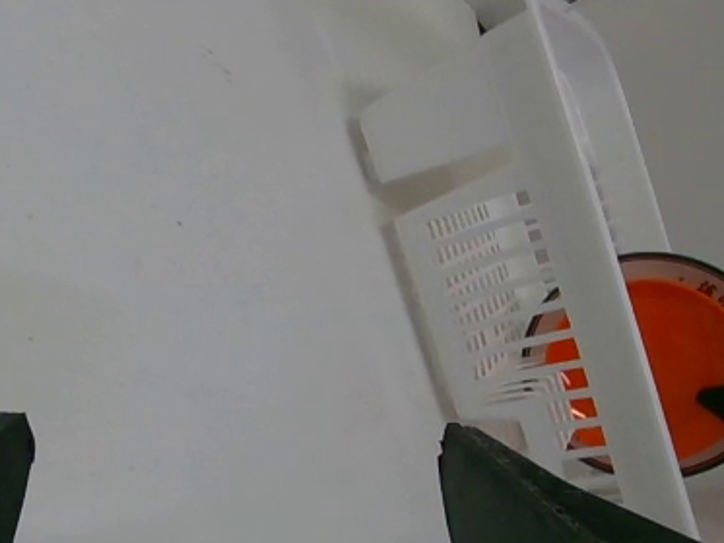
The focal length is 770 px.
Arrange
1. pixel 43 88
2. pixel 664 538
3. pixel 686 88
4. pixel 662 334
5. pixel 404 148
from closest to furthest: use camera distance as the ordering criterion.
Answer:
pixel 664 538 → pixel 43 88 → pixel 404 148 → pixel 662 334 → pixel 686 88

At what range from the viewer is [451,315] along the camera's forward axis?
545 millimetres

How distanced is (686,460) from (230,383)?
43.6cm

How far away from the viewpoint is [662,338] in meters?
0.65

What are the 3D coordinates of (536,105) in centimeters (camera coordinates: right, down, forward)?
(10.1, -9.6, 47.6)

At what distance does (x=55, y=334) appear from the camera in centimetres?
26.9

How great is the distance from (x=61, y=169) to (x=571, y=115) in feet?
0.99

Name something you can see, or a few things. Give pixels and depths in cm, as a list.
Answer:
- orange plate [678,355]: 64.1 cm
- rack [589,210]: 47.0 cm

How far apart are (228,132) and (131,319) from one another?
145mm

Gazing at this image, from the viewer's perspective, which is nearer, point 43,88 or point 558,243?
point 43,88

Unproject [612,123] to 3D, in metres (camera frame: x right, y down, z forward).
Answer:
(0.220, -0.130, 0.730)

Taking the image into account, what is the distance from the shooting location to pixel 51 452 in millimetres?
252

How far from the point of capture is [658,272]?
0.65 meters

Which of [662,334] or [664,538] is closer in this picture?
[664,538]

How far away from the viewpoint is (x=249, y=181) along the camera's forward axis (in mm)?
421

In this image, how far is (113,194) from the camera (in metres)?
0.32

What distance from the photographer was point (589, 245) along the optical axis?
475 mm

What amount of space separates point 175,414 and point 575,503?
0.24m
